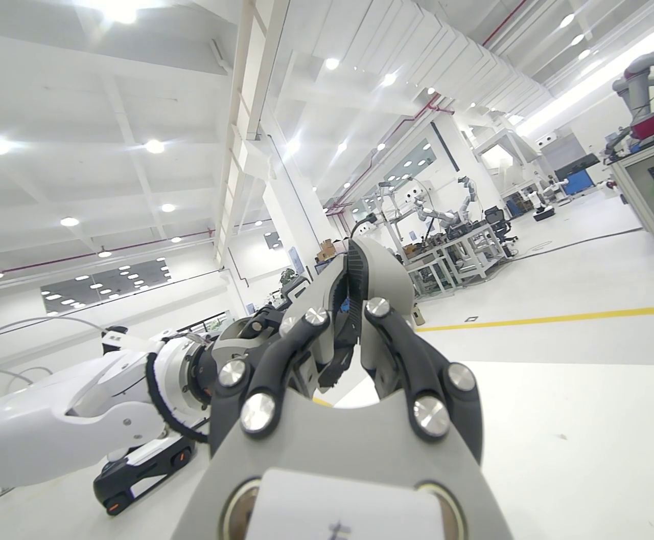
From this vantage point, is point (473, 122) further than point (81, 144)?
Yes

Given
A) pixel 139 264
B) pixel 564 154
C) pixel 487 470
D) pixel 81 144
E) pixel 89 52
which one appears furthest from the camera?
pixel 139 264

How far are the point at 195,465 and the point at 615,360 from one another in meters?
3.377

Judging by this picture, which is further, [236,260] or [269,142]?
[236,260]

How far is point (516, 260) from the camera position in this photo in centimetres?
390.6

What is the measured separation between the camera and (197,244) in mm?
7197

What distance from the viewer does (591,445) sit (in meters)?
0.287

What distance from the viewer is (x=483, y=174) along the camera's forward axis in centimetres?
567.6

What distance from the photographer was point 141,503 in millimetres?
1913

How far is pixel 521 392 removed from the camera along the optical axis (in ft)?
1.359

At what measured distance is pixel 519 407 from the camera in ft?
1.274

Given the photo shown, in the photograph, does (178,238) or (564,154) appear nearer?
(564,154)

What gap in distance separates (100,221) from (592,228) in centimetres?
972.4

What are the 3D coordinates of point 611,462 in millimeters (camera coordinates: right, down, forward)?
(308, 243, 260)

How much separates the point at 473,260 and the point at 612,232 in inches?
66.17

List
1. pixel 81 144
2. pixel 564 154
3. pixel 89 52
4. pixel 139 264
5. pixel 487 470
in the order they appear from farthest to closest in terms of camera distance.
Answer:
pixel 139 264, pixel 564 154, pixel 81 144, pixel 89 52, pixel 487 470

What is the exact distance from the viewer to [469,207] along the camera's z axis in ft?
15.362

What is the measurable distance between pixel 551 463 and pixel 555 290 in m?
2.735

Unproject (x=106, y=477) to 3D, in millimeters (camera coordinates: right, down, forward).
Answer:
(-2017, 1888, 1884)

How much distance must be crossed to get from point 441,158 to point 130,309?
9.025 m

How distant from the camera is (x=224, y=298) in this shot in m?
6.744

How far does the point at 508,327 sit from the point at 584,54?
6.812m

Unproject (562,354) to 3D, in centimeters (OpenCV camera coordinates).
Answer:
(138.0, 64.8, 145.9)
